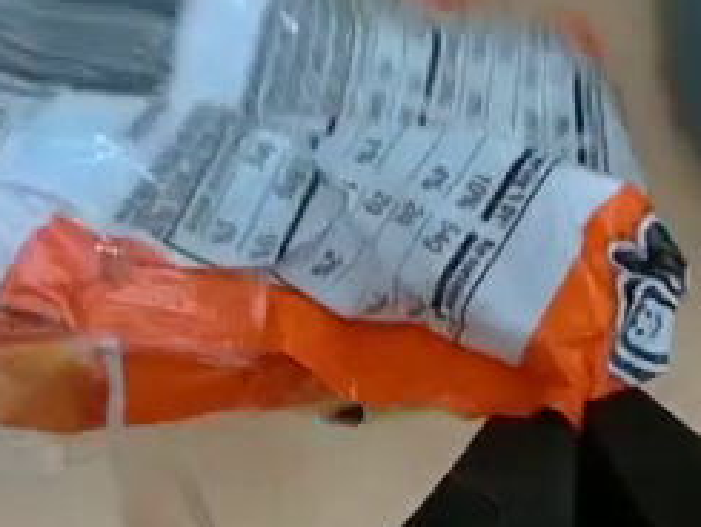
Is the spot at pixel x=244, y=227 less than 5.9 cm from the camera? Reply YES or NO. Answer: NO.
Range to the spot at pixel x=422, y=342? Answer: 9.7 cm.
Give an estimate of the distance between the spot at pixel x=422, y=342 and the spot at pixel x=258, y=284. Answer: 1.8 cm.
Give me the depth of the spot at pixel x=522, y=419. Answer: 8.7 cm.
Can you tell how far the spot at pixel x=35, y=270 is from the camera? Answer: 10.0 cm.
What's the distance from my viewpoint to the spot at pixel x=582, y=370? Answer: 9.2 cm.
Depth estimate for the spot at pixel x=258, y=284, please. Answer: 10.1 cm.
